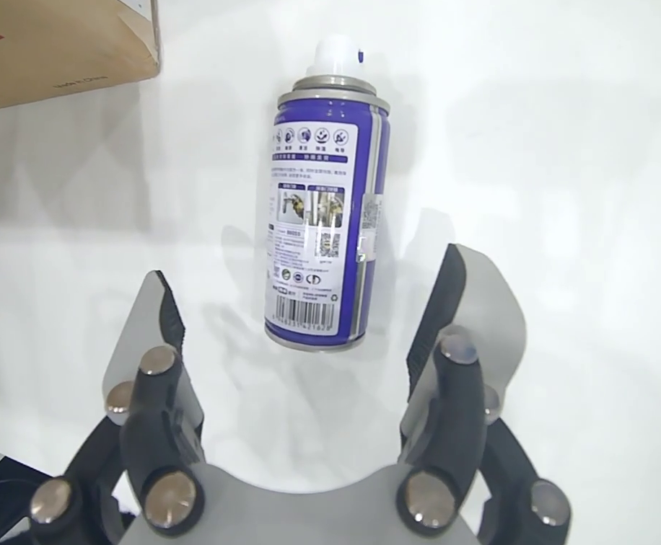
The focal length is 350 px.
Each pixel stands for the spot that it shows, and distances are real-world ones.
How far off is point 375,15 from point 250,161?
87 millimetres

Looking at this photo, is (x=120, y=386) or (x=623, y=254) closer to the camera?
(x=120, y=386)

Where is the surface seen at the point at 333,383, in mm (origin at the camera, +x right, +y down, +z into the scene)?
(1, 60, 187)

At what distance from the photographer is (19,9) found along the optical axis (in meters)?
0.10

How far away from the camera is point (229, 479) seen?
62 millimetres

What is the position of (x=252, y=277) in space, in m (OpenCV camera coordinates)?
(-0.042, 0.005, 0.183)

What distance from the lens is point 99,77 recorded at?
16.0cm

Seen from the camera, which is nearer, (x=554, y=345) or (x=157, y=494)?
(x=157, y=494)

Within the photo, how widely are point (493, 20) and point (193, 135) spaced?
146mm

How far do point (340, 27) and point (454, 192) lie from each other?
0.09m

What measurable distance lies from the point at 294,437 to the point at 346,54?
0.19 metres

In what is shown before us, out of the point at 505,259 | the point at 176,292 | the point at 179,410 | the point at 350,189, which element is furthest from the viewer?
the point at 176,292

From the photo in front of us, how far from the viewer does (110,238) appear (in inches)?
7.77

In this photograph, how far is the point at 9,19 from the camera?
0.340 feet

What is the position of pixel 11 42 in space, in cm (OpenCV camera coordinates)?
(-12.6, -8.9, 11.8)

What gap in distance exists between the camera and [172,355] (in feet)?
0.28

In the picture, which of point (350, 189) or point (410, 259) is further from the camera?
point (410, 259)

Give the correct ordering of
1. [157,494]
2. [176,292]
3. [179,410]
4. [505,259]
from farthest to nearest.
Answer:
[176,292] > [505,259] > [179,410] > [157,494]

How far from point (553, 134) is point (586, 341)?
91 mm

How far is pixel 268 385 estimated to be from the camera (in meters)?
0.20

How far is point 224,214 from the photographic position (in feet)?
0.58

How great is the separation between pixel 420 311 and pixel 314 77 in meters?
0.11

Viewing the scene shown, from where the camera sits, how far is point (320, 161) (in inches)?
4.60
